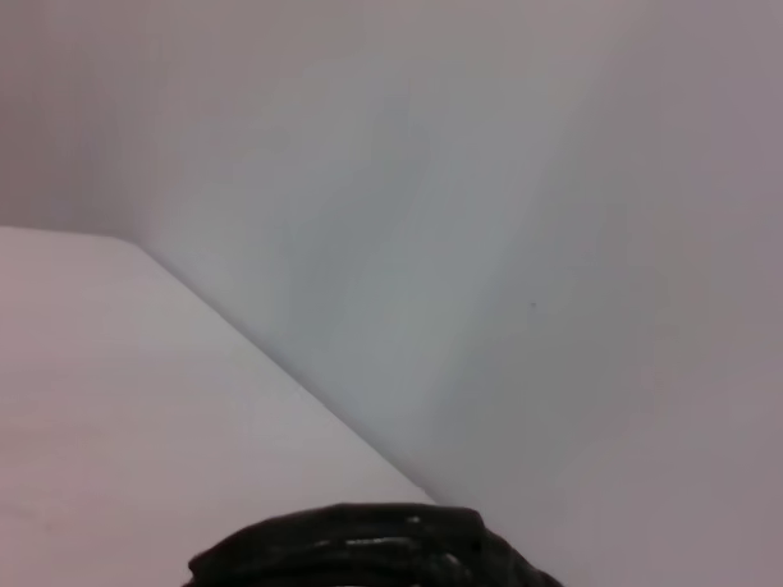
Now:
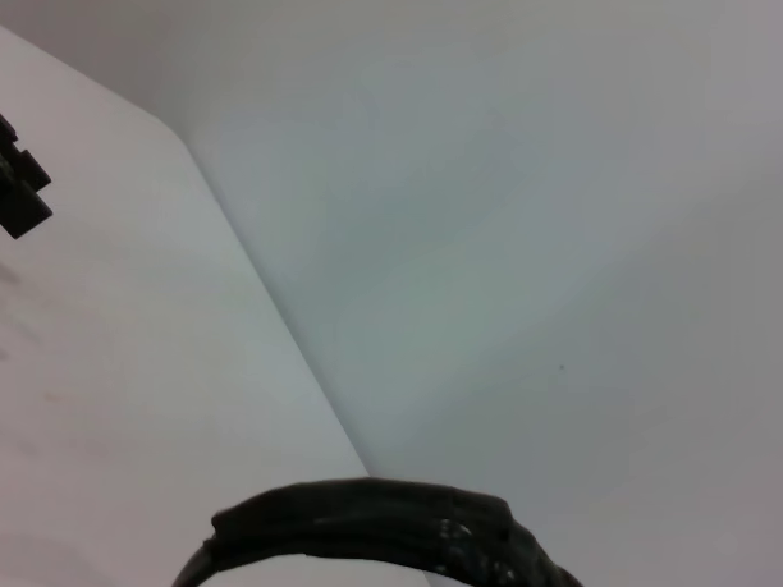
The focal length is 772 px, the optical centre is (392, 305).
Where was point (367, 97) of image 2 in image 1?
[270, 135]
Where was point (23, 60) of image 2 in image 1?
out of view
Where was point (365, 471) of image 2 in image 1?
[403, 472]
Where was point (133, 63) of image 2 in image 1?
[71, 197]
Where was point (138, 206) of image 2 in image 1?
[105, 323]
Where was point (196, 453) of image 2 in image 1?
[217, 522]
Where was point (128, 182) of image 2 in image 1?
[90, 306]
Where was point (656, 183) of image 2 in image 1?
[540, 95]
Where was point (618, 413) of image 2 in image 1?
[596, 321]
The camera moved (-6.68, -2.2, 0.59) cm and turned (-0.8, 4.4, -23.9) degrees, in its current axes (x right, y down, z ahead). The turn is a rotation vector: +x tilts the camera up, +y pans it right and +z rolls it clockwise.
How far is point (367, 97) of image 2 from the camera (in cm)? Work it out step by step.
In image 1: (270, 135)
Lens distortion: small
Corrected for the turn = (270, 135) rotated by (0.8, -4.4, 23.9) degrees = (293, 74)
Shift in x = 293 - 367 = -74 px
Pixels from centre = 293 - 392 = -99 px
Depth = (focal length * move right - pixels from centre * move ahead) / shift = (772 * (-6.68) - (-99) * 0.59) / (-74) = (-5156.96 - (-58.41)) / (-74) = -5098.55 / (-74) = 68.9 cm
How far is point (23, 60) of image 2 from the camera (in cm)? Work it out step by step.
In image 1: out of view, so can't triangulate
Depth by eye ≈ 65.0 cm
